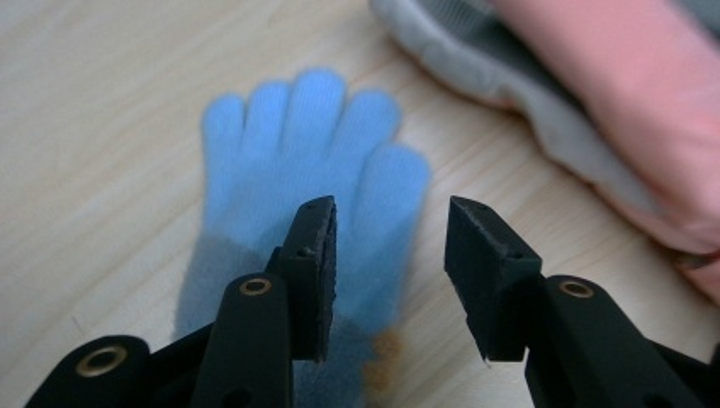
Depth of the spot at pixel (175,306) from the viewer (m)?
Roughly 0.123 metres from the viewpoint.
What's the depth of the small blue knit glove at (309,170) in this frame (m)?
0.134 metres from the camera.
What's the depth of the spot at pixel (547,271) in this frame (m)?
Depth: 0.118 metres.
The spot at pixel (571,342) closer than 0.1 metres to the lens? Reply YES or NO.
YES
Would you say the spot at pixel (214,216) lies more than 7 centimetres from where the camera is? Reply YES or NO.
YES
